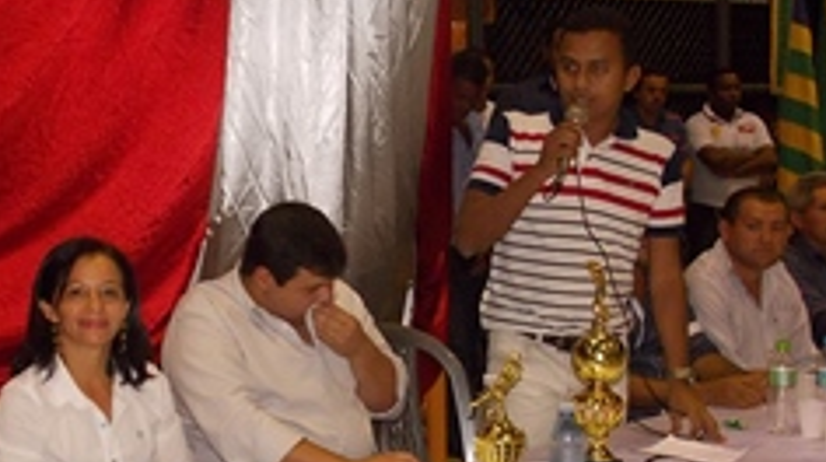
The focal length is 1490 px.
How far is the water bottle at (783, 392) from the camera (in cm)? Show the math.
Edge pixels: (781, 339), (784, 433)
Actual size ~ 23.2 cm
Apparent size = sqrt((784 - 781)**2 + (433 - 339)**2) = 94 px
Distance = focal length * actual size / apparent size = 1490 * 23.2 / 94 = 367.7 cm
